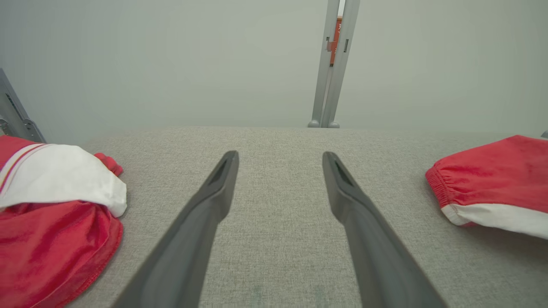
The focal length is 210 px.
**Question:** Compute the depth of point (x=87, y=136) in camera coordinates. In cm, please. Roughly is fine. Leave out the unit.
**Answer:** 72

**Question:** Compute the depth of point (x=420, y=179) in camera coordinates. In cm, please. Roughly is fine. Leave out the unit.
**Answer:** 28

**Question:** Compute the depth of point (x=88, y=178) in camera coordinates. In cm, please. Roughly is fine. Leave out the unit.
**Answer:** 21

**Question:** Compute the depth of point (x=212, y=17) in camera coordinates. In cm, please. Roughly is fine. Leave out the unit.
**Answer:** 54

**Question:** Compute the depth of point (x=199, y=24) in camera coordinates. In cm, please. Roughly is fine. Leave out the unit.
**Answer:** 55

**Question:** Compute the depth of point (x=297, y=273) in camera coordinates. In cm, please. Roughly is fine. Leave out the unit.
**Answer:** 18

